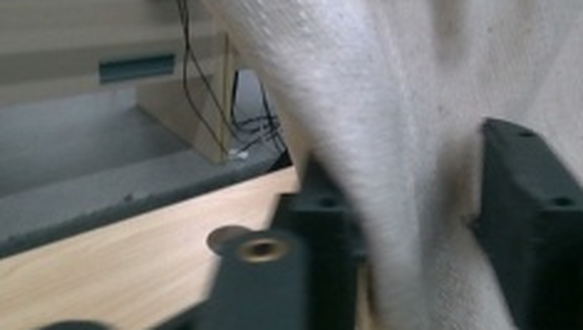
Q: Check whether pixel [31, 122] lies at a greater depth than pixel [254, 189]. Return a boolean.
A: True
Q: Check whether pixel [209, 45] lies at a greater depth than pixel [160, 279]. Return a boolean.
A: True
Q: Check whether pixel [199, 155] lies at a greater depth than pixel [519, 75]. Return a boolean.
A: True
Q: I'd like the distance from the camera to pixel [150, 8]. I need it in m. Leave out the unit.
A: 1.52
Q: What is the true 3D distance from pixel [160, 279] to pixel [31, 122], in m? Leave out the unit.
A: 1.72
